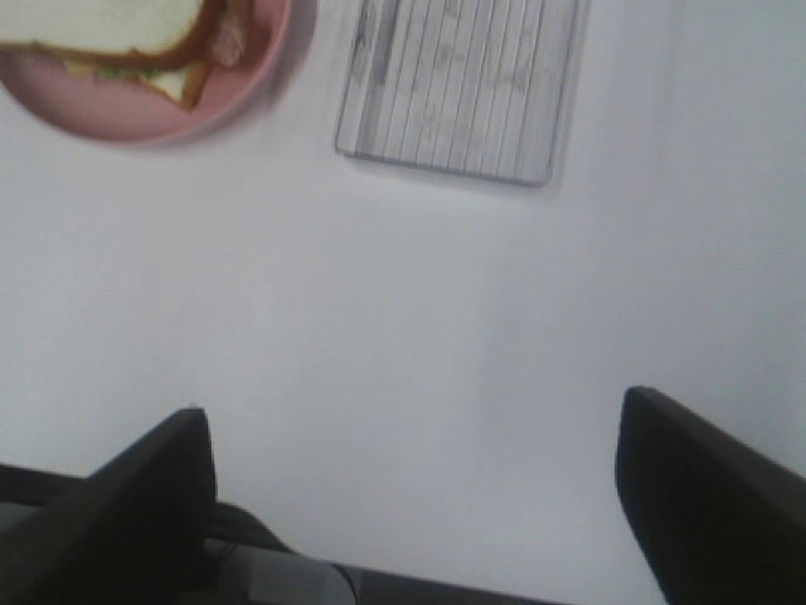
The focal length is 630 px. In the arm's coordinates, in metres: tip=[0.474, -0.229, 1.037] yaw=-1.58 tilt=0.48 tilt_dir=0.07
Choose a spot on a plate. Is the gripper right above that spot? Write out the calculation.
Plate: at (113, 112)
Where the gripper would land: (410, 379)
Error right in the picture ~ -0.194 m
Error up in the picture ~ 0.173 m
Picture right, in the arm's axes = (cos(yaw), sin(yaw)) = (cos(-1.58), sin(-1.58)) = (-0.009, -1.000)
Picture up, in the arm's axes = (-sin(yaw), cos(yaw)) = (1.000, -0.009)
Move = error right * picture right + error up * picture up = -0.194 * (-0.009, -1.000) + 0.173 * (1.000, -0.009) = (0.175, 0.192) m
New position = tip + move = (0.474, -0.229) + (0.175, 0.192) = (0.649, -0.037) m
Length of the move = sqrt(0.175**2 + 0.192**2) = 0.260 m
Lined up (within 0.02 m)? 0.260 >= 0.02, so no
